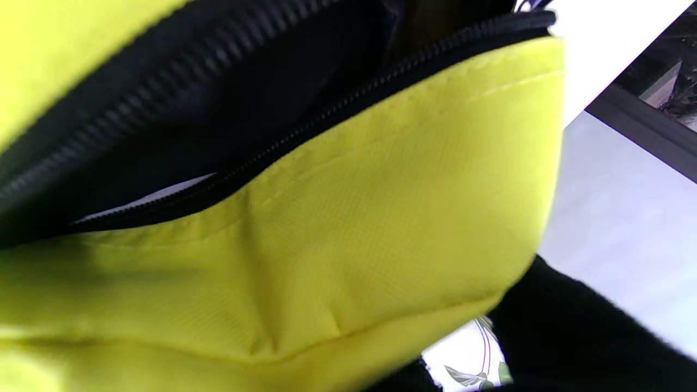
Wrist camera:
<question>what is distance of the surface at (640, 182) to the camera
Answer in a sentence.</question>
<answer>Measured from the camera, the surface at (640, 182) is 69 centimeters away.</answer>
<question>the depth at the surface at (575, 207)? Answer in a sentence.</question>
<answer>The estimated depth of the surface at (575, 207) from the camera is 78 centimeters.</answer>
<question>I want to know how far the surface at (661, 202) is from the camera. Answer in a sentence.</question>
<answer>In this image, the depth of the surface at (661, 202) is roughly 67 centimeters.</answer>
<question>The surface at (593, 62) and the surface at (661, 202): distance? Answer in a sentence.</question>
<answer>In the real scene, the surface at (593, 62) and the surface at (661, 202) are separated by 55 centimeters, point to point.</answer>
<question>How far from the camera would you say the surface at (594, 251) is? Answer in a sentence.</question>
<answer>From the lens, the surface at (594, 251) is about 75 centimeters away.</answer>
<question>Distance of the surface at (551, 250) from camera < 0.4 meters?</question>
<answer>no</answer>
